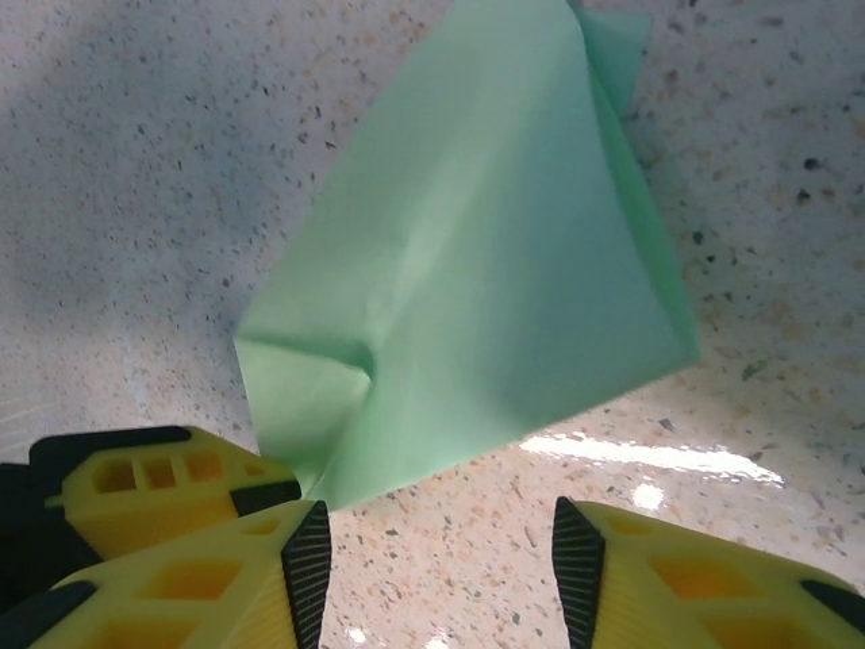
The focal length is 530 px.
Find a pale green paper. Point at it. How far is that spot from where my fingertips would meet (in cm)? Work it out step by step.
Where the fingertips would meet: pixel (442, 526), depth: about 9.3 cm
Pale green paper: pixel (476, 287), depth: about 13.7 cm
Ahead = object depth - fingertip depth = 13.7 - 9.3 = 4.4 cm
Right of the fingertips: about 0.9 cm
Down from the fingertips: about -4.6 cm
Straight-line distance = sqrt(ahead^2 + right^2 + down^2) = sqrt(4.4^2 + 0.9^2 + (-4.6)^2) = 6.4 cm
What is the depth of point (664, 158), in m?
0.10
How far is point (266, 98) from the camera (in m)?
0.16
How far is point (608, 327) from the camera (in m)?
0.12
